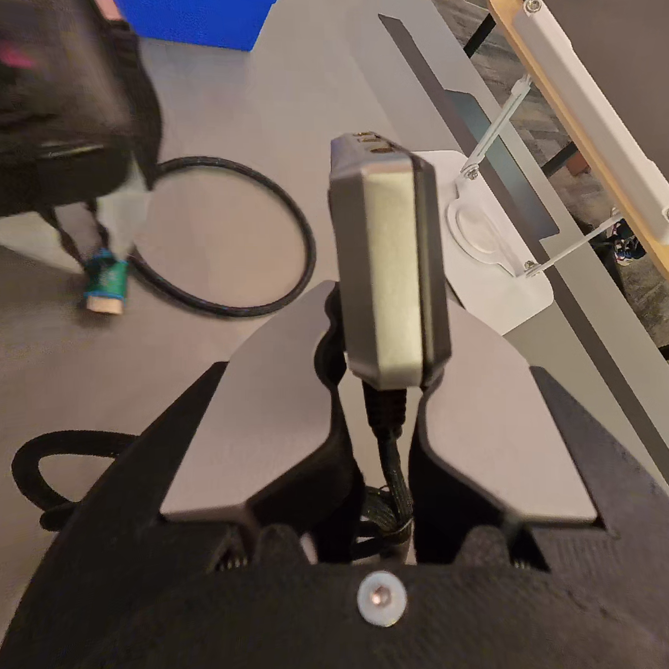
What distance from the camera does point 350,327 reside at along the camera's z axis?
0.226 feet

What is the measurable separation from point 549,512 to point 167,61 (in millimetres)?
410

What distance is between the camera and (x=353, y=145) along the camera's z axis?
0.085m

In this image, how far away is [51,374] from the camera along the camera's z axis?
0.222 m

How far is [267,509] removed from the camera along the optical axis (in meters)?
0.066

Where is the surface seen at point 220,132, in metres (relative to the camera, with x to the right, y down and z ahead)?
(-0.089, -0.165, 0.333)

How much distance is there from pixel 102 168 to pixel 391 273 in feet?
0.241

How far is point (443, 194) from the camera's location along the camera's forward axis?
43.7 centimetres

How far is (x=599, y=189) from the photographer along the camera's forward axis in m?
2.518

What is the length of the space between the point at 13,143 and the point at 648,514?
0.418 feet

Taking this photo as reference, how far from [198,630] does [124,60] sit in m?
0.180

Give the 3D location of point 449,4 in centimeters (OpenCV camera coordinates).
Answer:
(78.9, -222.7, 255.6)

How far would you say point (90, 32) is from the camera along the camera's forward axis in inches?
3.59

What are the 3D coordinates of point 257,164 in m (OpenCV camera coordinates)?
(-0.060, -0.142, 0.338)

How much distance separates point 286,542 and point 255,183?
1.026ft

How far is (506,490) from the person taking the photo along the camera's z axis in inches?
2.52

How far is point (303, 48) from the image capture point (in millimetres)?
431

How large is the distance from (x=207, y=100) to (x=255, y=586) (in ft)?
1.237
